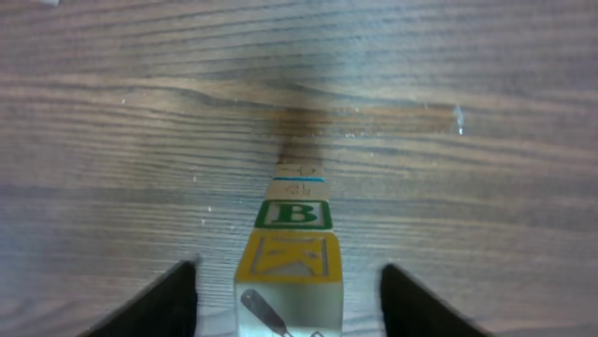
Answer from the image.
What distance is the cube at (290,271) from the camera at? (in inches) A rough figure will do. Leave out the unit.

3

